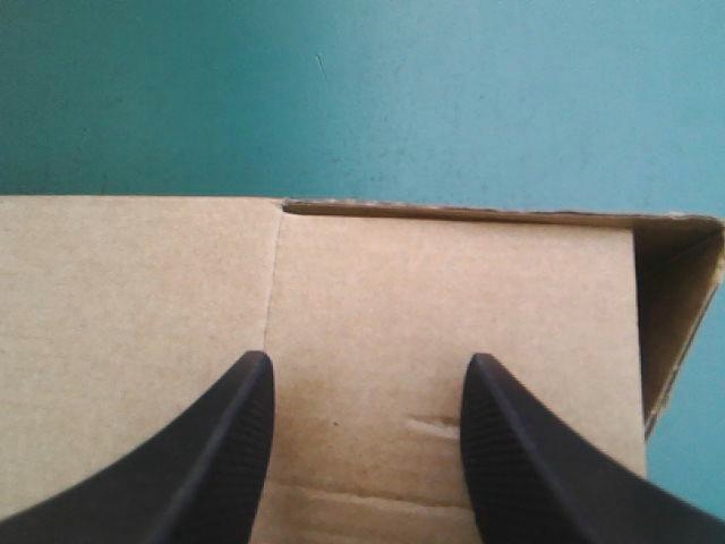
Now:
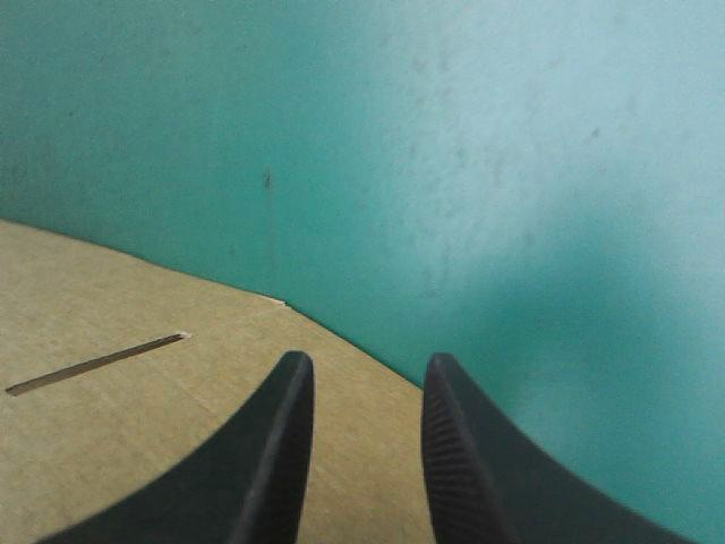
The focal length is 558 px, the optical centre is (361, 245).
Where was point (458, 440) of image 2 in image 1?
on the gripper
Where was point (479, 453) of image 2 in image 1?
on the gripper
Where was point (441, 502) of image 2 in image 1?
on the gripper
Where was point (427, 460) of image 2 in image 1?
on the gripper
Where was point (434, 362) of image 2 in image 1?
on the gripper
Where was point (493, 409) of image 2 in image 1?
on the gripper
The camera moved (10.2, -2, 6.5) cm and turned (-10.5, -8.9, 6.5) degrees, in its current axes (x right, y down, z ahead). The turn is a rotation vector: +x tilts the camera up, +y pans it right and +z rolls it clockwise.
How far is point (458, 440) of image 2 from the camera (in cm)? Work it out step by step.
Same point in image 1: it moves with the camera, so can't triangulate
Estimated depth ≈ 8.7 cm
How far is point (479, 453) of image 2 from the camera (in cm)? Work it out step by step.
Same point in image 1: it moves with the camera, so can't triangulate
Estimated depth ≈ 8.1 cm
